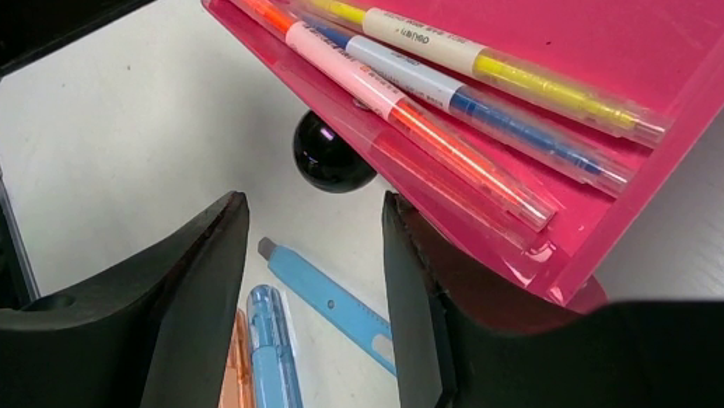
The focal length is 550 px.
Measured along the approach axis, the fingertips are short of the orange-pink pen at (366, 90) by 3.3 cm.
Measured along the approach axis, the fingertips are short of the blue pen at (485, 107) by 2.3 cm.
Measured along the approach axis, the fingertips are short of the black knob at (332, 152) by 2.3 cm.
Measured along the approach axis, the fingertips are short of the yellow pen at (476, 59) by 3.5 cm.
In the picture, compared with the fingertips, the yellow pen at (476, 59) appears higher.
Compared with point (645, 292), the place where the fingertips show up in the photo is higher.
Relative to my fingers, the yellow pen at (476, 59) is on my right.
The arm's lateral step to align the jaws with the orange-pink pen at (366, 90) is 1.4 cm right.
